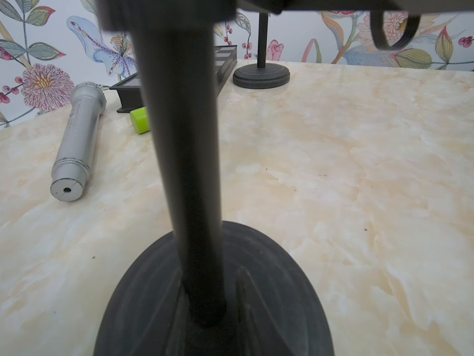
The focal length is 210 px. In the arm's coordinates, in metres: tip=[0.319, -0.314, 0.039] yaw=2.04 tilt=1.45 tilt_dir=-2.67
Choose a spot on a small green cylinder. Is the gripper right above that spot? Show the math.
Small green cylinder: at (139, 120)
Spot straight below the gripper: (218, 322)
Error right in the image ≈ -0.098 m
Error up in the image ≈ 0.213 m
Image right, in the arm's axes = (cos(yaw), sin(yaw)) = (cos(2.04), sin(2.04)) = (-0.452, 0.892)
Image up, in the arm's axes = (-sin(yaw), cos(yaw)) = (-0.892, -0.452)
Move = error right × image right + error up × image up = -0.098 × (-0.452, 0.892) + 0.213 × (-0.892, -0.452) = (-0.146, -0.184) m
Target = tip + move = (0.319, -0.314) + (-0.146, -0.184) = (0.173, -0.498) m
Distance to move = √((-0.146)² + (-0.184)²) = 0.235 m
Lined up (within 0.02 m)? 0.235 ≥ 0.02, so no
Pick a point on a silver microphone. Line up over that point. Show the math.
Silver microphone: at (76, 139)
Spot straight below the gripper: (218, 322)
Error right in the image ≈ -0.151 m
Error up in the image ≈ 0.157 m
Image right, in the arm's axes = (cos(yaw), sin(yaw)) = (cos(2.04), sin(2.04)) = (-0.452, 0.892)
Image up, in the arm's axes = (-sin(yaw), cos(yaw)) = (-0.892, -0.452)
Move = error right × image right + error up × image up = -0.151 × (-0.452, 0.892) + 0.157 × (-0.892, -0.452) = (-0.072, -0.206) m
Target = tip + move = (0.319, -0.314) + (-0.072, -0.206) = (0.247, -0.520) m
Distance to move = √((-0.072)² + (-0.206)²) = 0.218 m
Already lined up (within 0.02 m)? 0.218 ≥ 0.02, so no
